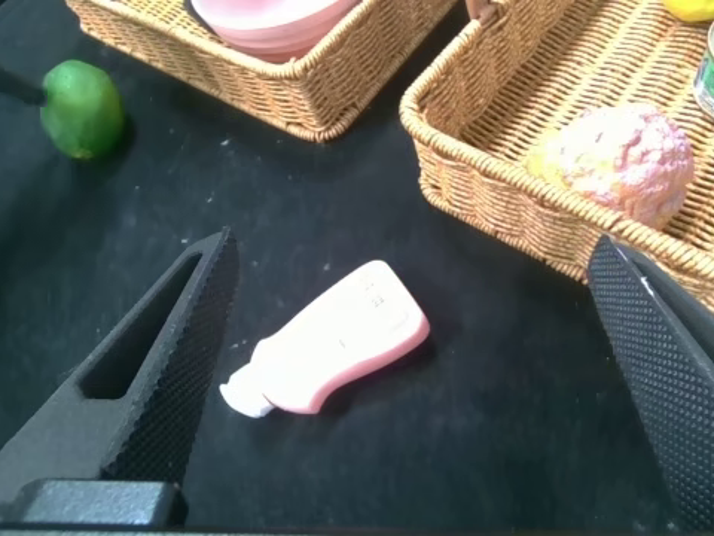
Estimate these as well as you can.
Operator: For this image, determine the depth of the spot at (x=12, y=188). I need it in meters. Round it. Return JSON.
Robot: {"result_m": 0.45}
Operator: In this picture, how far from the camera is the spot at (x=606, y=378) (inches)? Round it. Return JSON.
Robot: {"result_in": 9}
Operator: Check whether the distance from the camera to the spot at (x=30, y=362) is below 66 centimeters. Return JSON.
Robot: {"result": true}
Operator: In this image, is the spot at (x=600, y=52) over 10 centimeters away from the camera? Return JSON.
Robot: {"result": true}
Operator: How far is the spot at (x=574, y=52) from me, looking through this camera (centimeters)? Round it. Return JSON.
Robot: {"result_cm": 33}
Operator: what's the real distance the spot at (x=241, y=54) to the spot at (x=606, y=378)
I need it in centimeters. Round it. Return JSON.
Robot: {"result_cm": 30}
